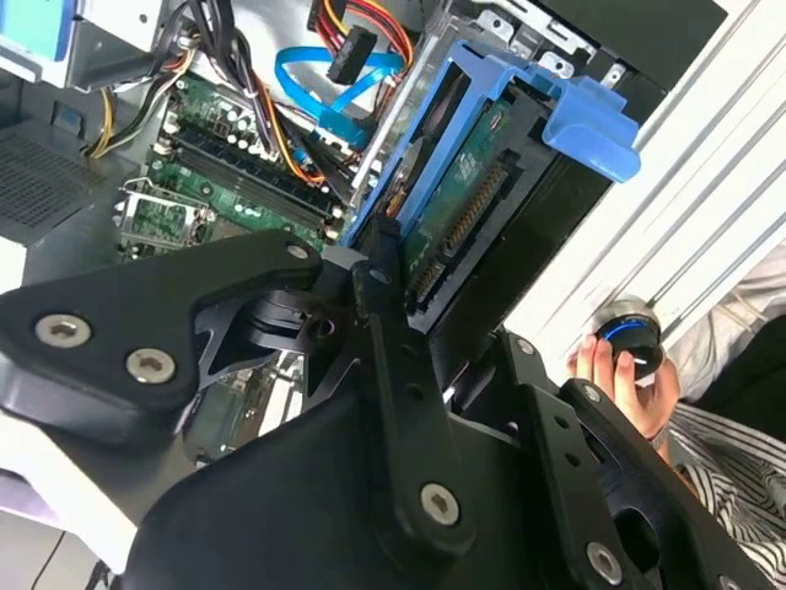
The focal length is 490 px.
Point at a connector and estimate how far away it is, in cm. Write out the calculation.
Location: (348, 64)
Endpoints: (338, 82), (366, 29)
Apparent size = √((366 - 338)² + (82 - 29)²) = 60 px
Physical size ≈ 2.4 cm
Distance = focal length × physical size / apparent size = 490 × 2.4 / 60 = 19.6 cm
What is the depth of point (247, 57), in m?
0.305
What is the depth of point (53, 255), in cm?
32.8
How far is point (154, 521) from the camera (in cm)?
5.3
